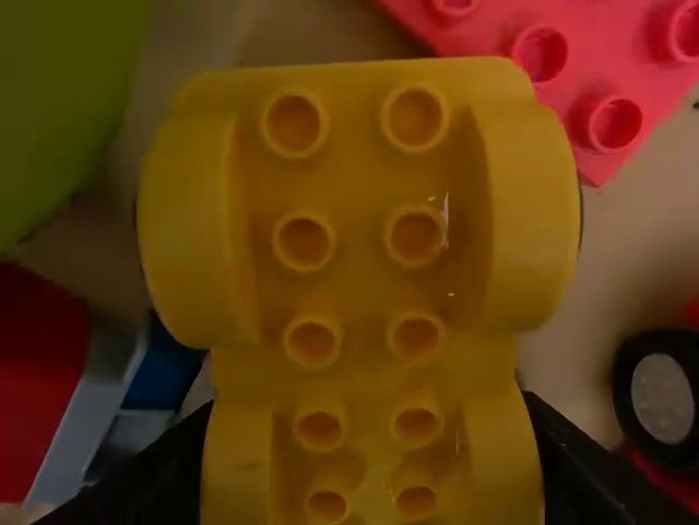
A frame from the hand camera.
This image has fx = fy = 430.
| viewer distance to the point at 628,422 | 8.8 centimetres |
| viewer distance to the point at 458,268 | 6.0 centimetres |
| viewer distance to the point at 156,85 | 7.7 centimetres |
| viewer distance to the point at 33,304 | 7.9 centimetres |
